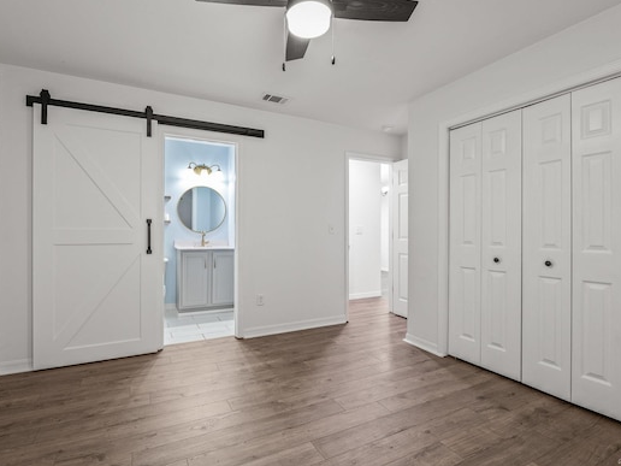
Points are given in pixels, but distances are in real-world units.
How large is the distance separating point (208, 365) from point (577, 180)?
10.4 feet

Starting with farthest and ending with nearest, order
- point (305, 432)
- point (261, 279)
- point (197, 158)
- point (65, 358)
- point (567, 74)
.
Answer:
point (197, 158) → point (261, 279) → point (65, 358) → point (567, 74) → point (305, 432)

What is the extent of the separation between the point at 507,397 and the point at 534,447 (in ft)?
1.93

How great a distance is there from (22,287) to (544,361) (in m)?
4.21

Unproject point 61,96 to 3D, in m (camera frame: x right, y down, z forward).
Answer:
(-2.20, -1.20, 2.90)

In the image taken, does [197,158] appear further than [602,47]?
Yes

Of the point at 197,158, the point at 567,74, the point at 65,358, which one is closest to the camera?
the point at 567,74

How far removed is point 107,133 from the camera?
306cm

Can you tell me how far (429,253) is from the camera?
340 centimetres

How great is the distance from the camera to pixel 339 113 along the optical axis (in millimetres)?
3961

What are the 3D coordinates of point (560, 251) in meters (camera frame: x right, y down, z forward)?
(1.75, 0.13, 2.41)

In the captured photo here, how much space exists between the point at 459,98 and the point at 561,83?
846mm

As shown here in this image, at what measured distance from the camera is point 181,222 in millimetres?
5165

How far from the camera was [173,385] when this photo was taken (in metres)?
2.58

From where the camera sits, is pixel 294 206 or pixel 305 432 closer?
pixel 305 432

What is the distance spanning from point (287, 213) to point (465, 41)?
239 centimetres

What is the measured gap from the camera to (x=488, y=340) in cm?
291

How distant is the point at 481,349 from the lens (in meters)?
2.96

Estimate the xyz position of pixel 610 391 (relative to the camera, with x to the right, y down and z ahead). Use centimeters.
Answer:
(188, 99, 216)

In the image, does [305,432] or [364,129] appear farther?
[364,129]

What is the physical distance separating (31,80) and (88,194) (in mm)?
1044

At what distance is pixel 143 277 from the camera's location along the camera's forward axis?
127 inches

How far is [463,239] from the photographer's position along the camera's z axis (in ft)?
10.2
